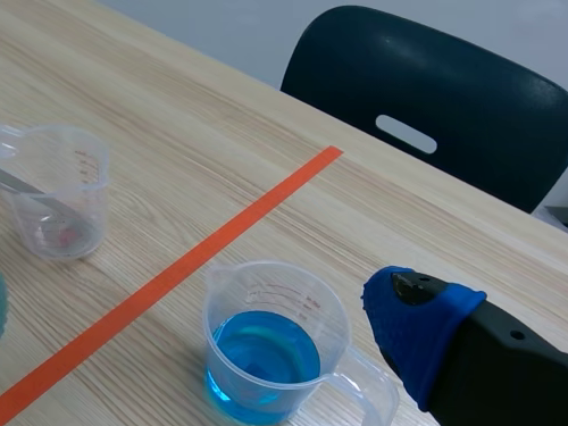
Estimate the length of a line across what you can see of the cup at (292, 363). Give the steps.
Physical size ~ 10.6 cm
Opposite edges: (269, 424), (325, 282)
Apparent size = sqrt((325 - 269)**2 + (424 - 282)**2) = 153 px
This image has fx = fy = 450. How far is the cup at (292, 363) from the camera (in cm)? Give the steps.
Depth = focal length * physical size / apparent size = 450 * 10.6 / 153 = 31.2 cm
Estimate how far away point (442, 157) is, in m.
0.706
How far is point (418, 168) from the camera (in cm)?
55.4
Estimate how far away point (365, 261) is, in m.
0.441
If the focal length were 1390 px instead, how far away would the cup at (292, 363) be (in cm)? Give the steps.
Depth = focal length * physical size / apparent size = 1390 * 10.6 / 153 = 96.3 cm
